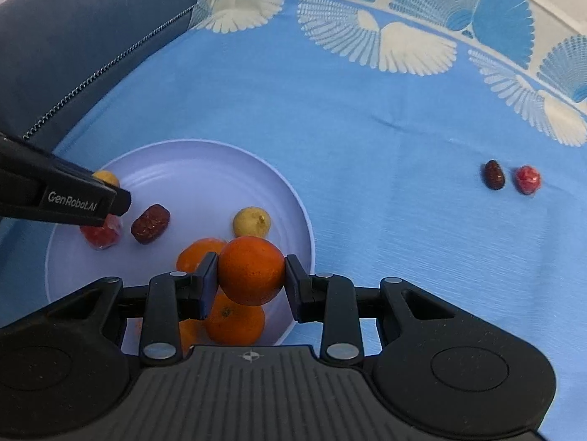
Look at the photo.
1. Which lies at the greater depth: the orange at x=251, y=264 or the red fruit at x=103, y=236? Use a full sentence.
Comparing the orange at x=251, y=264 with the red fruit at x=103, y=236, the object at greater depth is the red fruit.
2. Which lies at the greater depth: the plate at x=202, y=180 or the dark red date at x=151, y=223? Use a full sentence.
Comparing the plate at x=202, y=180 with the dark red date at x=151, y=223, the object at greater depth is the plate.
